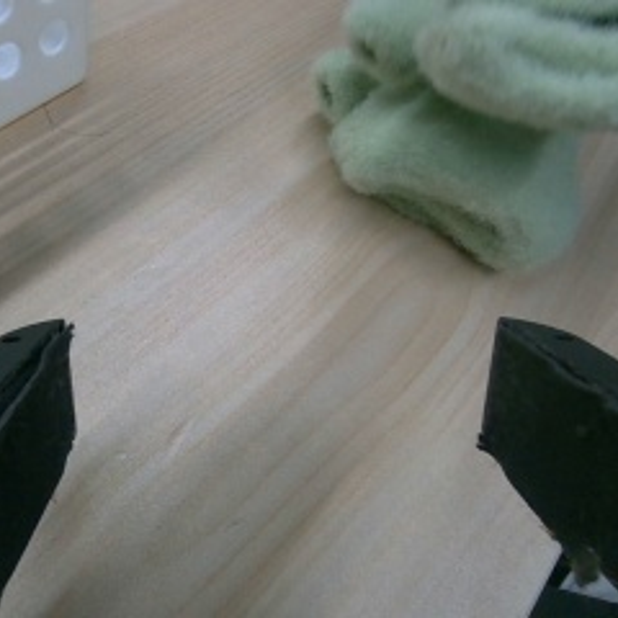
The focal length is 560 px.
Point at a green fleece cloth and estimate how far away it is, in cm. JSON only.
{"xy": [475, 173], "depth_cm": 14.4}
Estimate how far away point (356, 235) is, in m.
0.161
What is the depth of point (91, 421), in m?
0.122
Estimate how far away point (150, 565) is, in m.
0.111
